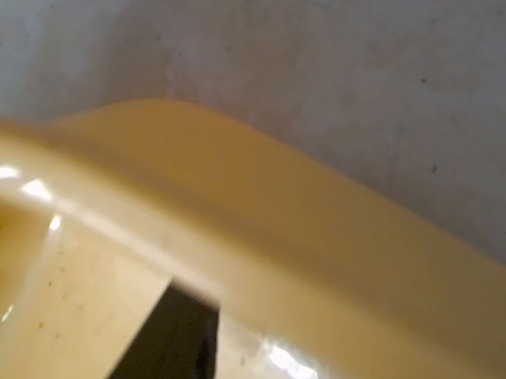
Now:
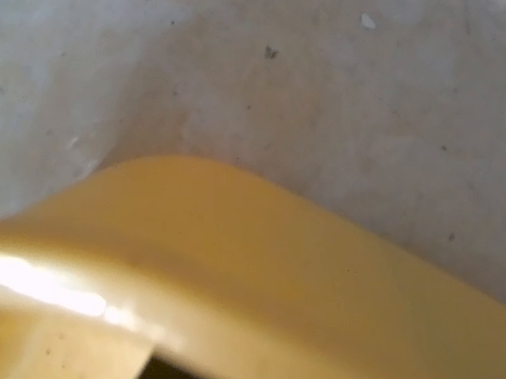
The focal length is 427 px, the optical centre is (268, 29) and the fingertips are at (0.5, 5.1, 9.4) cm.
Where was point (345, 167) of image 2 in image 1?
[326, 103]
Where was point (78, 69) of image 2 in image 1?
[66, 19]
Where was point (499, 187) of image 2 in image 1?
[482, 117]
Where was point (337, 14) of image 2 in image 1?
out of view
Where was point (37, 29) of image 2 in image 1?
out of view
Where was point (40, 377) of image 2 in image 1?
[43, 306]
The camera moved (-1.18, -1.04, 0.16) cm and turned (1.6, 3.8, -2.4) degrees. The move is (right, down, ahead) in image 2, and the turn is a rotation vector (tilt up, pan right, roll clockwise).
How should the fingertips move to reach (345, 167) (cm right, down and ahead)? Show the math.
In image 1: (326, 103)
Lens distortion: small
With the camera's turn undone = (326, 103) rotated by (-1.6, -3.8, 2.4) degrees = (294, 117)
Disparity in x = 294 − 345 = -51 px
Pixels from centre = 294 − 268 = 26 px
Depth = (focal length × move right − pixels from centre × move ahead) / disparity = (427 × (-1.18) − 26 × 0.16) / (-51) = (-503.86 − 4.16) / (-51) = -508.02 / (-51) = 10.0 cm
Right of the camera ≈ 1.8 cm
Down from the camera ≈ 3.0 cm
From the fingertips = (right, down, depth) − fingertips = (1.8, 3.0, 10.0) − (0.5, 5.1, 9.4) = (1.3, -2.1, 0.6) cm
Would closing now pinch that exact spot? maybe
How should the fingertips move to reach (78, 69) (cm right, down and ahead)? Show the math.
In image 1: (66, 19)
Lens distortion: small
With the camera's turn undone = (66, 19) rotated by (-1.6, -3.8, 2.4) degrees = (31, 21)
Disparity in y = 21 − 69 = -48 px
Pixels from centre = 21 − 29 = -8 px
Depth = (focal length × move down − pixels from centre × move ahead) / disparity = (427 × (-1.04) − (-8) × 0.16) / (-48) = (-444.08 − (-1.28)) / (-48) = -442.8 / (-48) = 9.2 cm
Right of the camera = (x − centre x) × depth / focal length = (78 − 268) × 9.2 / 427 = -4.1 cm
Down from the camera = (y − centre y) × depth / focal length = (69 − 29) × 9.2 / 427 = 0.9 cm
From the fingertips = (right, down, depth) − fingertips = (-4.1, 0.9, 9.2) − (0.5, 5.1, 9.4) = (-4.6, -4.2, -0.2) cm
Would closing now pinch that exact spot? no
